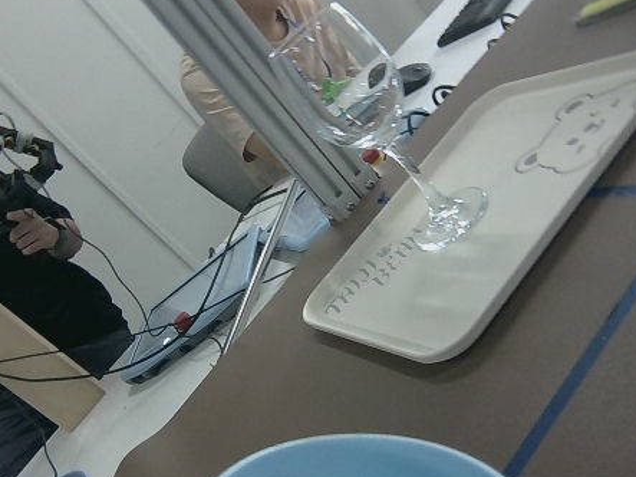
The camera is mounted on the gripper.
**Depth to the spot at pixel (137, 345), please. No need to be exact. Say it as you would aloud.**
One hundred sixteen centimetres.

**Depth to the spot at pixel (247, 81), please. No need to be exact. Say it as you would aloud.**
Sixty-six centimetres.

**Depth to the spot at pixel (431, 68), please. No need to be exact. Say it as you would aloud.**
One hundred thirty centimetres.

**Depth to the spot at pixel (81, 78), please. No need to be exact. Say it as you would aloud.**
Two hundred forty-two centimetres.

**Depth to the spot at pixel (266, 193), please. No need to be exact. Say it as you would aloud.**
One hundred thirty-nine centimetres.

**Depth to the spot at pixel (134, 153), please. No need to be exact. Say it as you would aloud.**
Two hundred fifty-one centimetres.

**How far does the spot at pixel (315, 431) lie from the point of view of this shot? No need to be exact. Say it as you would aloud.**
Forty-seven centimetres.

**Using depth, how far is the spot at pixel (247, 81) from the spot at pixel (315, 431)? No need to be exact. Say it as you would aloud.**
Thirty-five centimetres.

